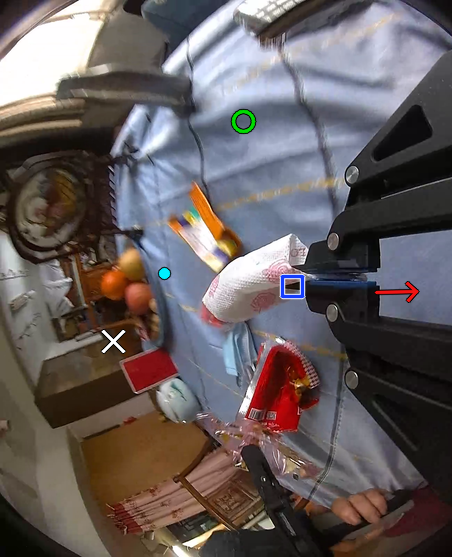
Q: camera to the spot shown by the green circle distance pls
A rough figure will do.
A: 19 cm.
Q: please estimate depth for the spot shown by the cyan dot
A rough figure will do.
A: 42 cm.
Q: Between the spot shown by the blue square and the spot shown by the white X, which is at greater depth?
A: The spot shown by the white X.
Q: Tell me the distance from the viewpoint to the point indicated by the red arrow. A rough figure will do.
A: 12 cm.
